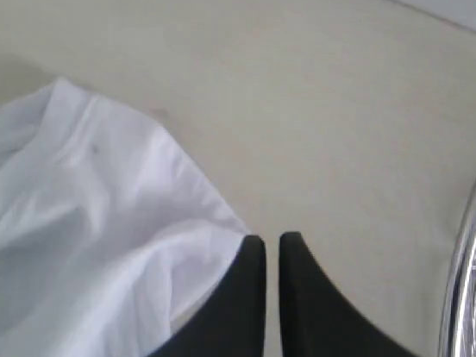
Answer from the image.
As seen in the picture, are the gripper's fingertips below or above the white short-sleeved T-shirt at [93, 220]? below
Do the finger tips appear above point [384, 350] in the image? yes
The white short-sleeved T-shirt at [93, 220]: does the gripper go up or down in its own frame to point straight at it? down
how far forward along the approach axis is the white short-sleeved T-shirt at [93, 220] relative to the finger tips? about 3.1 inches
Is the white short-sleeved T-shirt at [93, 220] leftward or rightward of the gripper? left
